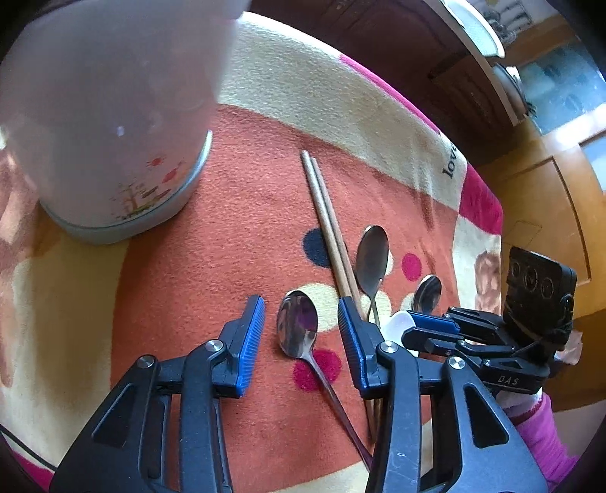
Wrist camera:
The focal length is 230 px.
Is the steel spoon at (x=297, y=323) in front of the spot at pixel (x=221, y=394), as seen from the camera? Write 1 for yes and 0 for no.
0
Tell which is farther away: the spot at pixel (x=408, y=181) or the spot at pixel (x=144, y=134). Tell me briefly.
Farther: the spot at pixel (x=408, y=181)
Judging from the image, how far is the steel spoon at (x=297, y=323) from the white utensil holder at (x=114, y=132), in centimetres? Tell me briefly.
About 12.0 centimeters.
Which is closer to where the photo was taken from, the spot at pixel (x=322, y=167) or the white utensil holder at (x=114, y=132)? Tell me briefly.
The white utensil holder at (x=114, y=132) is in front.
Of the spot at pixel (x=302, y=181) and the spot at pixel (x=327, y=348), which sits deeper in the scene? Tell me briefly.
The spot at pixel (x=302, y=181) is the more distant one.
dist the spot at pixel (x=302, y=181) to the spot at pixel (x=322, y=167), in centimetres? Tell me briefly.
Just about 2.6 centimeters.
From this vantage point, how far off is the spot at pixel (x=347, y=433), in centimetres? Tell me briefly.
Approximately 12.7 centimeters.
